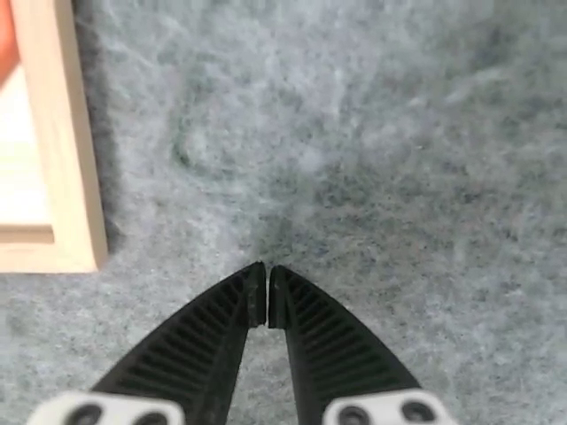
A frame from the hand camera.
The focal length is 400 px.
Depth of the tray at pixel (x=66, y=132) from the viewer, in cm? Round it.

About 10 centimetres.

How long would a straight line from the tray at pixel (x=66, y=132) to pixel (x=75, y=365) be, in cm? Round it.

About 8 centimetres.

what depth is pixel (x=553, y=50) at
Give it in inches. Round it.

About 4 inches.

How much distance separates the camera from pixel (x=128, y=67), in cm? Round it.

About 11 centimetres.

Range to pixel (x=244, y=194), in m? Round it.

About 0.12 metres.

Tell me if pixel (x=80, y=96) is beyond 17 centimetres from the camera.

No.

